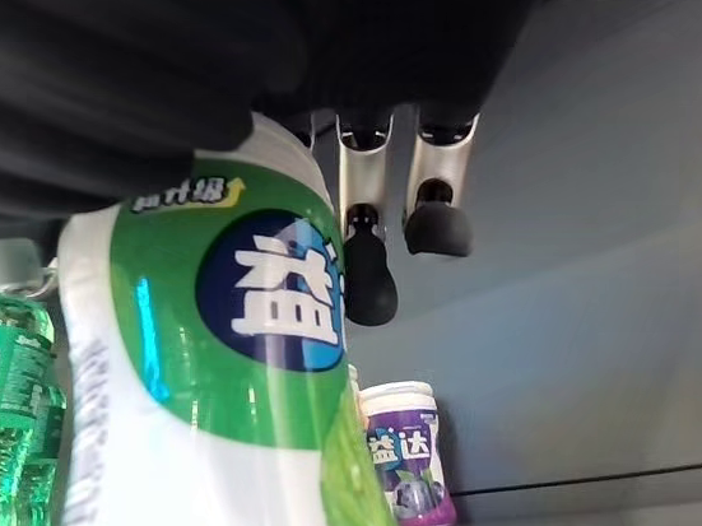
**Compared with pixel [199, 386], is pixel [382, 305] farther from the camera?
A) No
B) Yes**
B) Yes

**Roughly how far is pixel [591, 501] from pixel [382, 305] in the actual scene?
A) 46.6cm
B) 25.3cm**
B) 25.3cm

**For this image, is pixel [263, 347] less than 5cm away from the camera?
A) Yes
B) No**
B) No

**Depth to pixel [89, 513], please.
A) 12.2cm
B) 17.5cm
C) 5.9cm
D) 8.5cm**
C) 5.9cm

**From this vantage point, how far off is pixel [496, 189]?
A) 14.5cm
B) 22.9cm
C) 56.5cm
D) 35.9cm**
D) 35.9cm

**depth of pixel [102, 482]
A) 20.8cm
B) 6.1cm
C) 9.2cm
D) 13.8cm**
B) 6.1cm

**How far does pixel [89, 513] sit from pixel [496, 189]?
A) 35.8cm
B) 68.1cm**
A) 35.8cm

